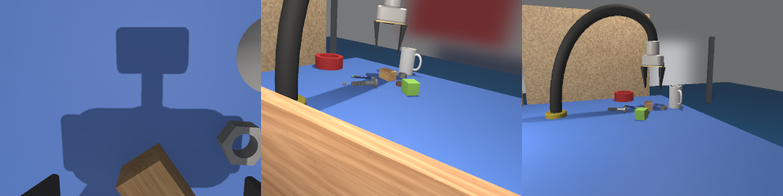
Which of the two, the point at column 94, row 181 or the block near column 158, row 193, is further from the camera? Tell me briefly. The point at column 94, row 181 is the farther one.
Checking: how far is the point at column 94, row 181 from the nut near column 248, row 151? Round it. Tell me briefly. Looks like 0.14 metres.
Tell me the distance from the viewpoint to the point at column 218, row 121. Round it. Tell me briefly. That's 0.20 metres.
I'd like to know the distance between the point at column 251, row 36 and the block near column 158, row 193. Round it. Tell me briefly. ~0.13 metres
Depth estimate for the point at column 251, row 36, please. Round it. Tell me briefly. Looks like 0.17 metres.
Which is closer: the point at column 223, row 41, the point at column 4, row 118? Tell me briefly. That would be the point at column 223, row 41.
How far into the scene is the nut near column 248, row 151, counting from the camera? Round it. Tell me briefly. 0.20 metres or so.
